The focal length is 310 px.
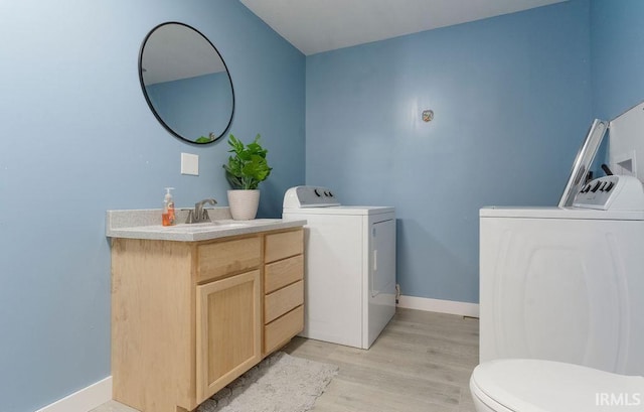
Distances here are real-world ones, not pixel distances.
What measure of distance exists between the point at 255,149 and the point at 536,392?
1.86 metres

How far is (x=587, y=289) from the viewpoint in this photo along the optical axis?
1.35 m

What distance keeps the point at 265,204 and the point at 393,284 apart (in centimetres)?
128

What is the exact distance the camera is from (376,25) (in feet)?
8.68

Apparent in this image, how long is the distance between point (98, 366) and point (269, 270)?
0.88 metres

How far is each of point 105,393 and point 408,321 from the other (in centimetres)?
198

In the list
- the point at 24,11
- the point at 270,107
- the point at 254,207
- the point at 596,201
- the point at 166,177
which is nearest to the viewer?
the point at 24,11

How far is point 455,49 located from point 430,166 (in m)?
1.00

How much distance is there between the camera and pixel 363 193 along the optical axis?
2.98 metres

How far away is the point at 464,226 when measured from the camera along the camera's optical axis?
2.62 m

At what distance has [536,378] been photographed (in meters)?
0.90

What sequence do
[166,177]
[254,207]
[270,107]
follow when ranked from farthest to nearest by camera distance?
[270,107], [254,207], [166,177]

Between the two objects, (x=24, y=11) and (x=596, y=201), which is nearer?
(x=24, y=11)

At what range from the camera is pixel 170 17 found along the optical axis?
1.79 metres

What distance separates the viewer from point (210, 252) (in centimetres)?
135

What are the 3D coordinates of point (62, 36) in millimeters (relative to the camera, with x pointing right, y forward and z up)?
(-1097, 1326, 716)

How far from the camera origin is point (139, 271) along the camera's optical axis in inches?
55.2

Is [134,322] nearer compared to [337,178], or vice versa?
[134,322]

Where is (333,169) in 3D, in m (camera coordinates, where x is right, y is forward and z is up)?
(0.11, 3.11, 0.36)

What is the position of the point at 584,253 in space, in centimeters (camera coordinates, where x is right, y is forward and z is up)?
(114, 136, -21)

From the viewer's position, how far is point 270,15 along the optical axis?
8.24 ft

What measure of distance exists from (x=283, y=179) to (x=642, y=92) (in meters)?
2.37

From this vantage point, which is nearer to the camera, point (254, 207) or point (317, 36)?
point (254, 207)
